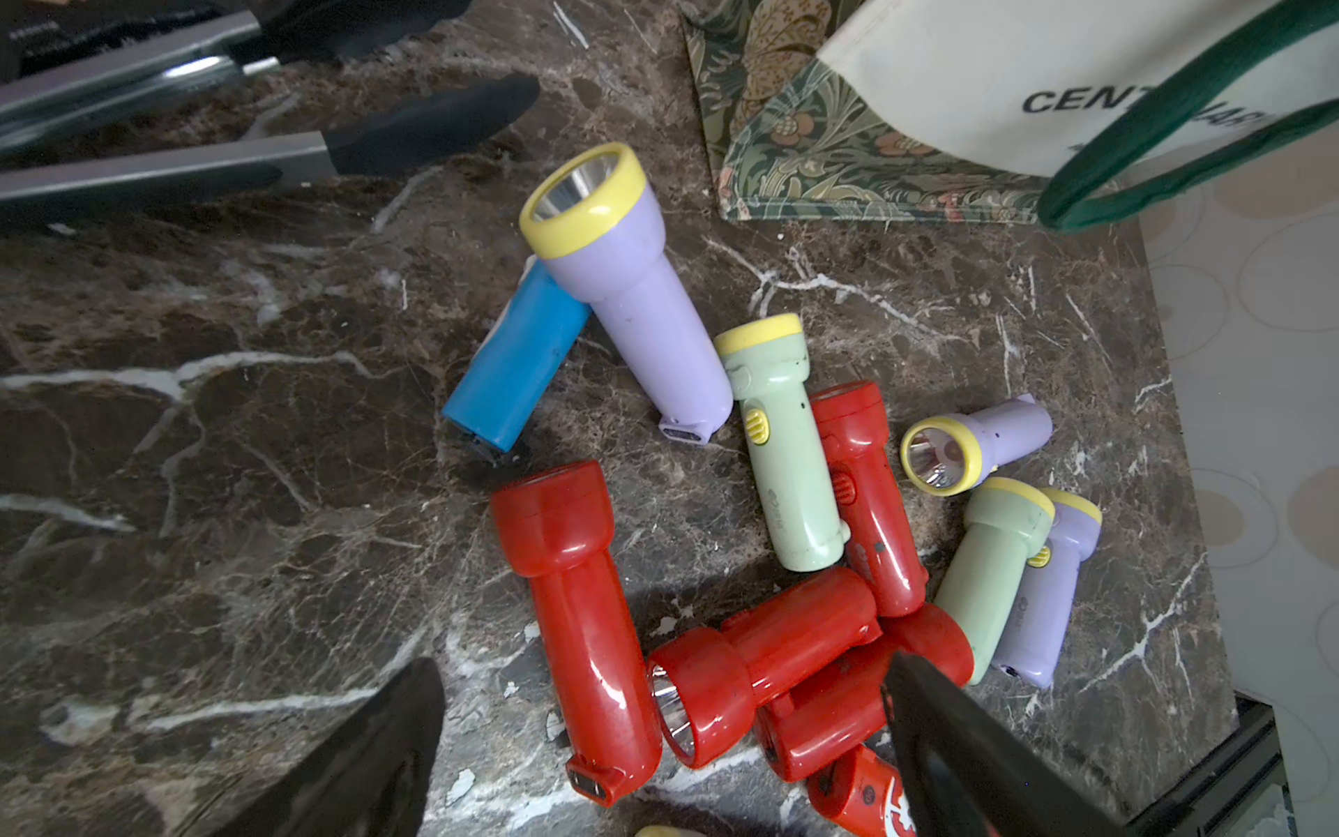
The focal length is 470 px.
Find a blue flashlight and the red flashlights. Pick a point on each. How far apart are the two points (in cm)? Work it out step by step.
Blue flashlight: pixel (518, 363), depth ≈ 18.0 cm
Red flashlights: pixel (580, 600), depth ≈ 17.9 cm
Gap across the image ≈ 8.8 cm
Depth gap = 18.0 - 17.9 = 0.1 cm
Straight-line distance = √(gap across the image² + depth gap²) = √(8.8² + 0.1²) = 8.8 cm
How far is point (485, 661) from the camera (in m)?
0.195
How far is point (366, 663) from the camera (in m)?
0.177
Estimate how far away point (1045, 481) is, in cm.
37.5
